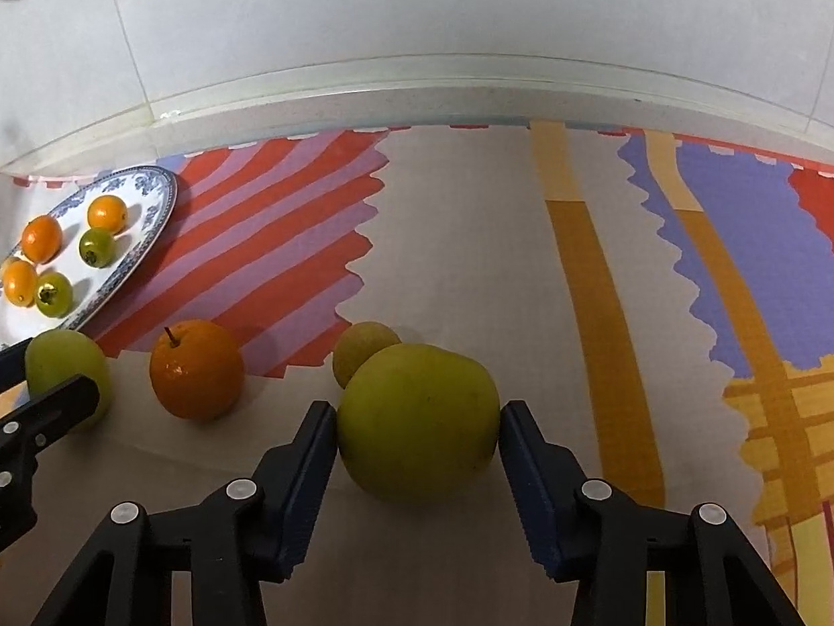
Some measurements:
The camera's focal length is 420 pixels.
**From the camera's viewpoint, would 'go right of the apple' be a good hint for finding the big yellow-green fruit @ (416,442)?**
yes

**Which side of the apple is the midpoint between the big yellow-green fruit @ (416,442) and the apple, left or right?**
right

